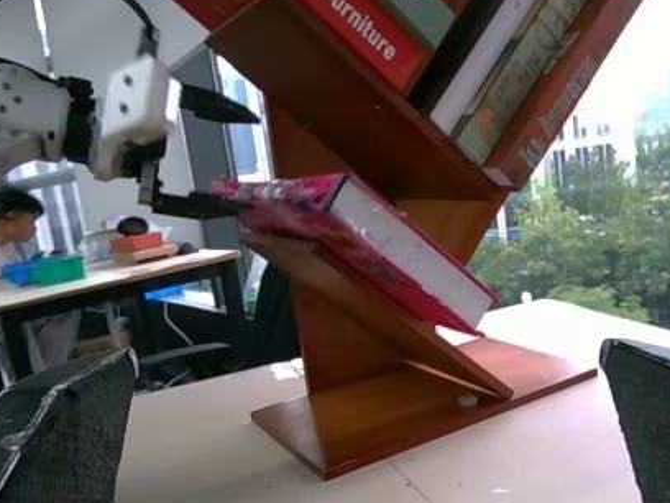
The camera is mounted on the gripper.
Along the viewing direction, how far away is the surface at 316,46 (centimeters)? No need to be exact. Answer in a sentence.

I'd say 47 cm.

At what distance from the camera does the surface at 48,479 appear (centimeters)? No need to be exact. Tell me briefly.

Estimated at 7 cm.

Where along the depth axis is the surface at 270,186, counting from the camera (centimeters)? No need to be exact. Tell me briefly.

About 47 cm.

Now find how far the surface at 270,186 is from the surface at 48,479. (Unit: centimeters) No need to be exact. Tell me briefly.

Straight line: 41 cm.

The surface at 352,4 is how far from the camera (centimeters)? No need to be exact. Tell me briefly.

Looks like 45 cm.

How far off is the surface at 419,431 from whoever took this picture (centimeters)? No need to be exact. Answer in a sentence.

The camera is 52 cm from the surface at 419,431.

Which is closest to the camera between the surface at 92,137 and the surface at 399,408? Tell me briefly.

The surface at 92,137, it seems.

